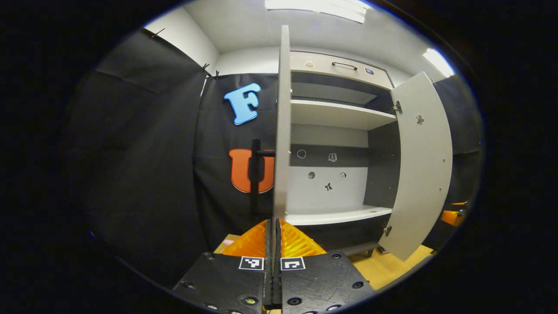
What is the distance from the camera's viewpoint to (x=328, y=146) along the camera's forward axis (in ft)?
2.220

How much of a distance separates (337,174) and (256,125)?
1.934 feet

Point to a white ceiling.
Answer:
(244,26)

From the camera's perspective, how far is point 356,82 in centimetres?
41.8

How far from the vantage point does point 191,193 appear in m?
0.700

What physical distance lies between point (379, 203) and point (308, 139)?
20.41 inches

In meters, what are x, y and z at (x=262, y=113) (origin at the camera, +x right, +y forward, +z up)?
(-0.108, 0.870, 0.320)

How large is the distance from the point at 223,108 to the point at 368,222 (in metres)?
1.194

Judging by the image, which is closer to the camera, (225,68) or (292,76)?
(292,76)

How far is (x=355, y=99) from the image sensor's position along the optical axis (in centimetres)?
57.5

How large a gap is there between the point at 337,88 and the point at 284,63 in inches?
17.63

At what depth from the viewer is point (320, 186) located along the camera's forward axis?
68.4 cm

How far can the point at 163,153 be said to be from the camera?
19.94 inches

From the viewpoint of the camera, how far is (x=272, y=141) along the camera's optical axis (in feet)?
2.815

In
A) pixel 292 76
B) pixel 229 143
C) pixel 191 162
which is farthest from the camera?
pixel 229 143

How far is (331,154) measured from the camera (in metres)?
0.677

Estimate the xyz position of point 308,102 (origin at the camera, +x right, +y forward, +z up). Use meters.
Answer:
(0.089, 0.390, 0.190)

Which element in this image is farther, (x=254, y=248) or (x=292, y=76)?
(x=292, y=76)
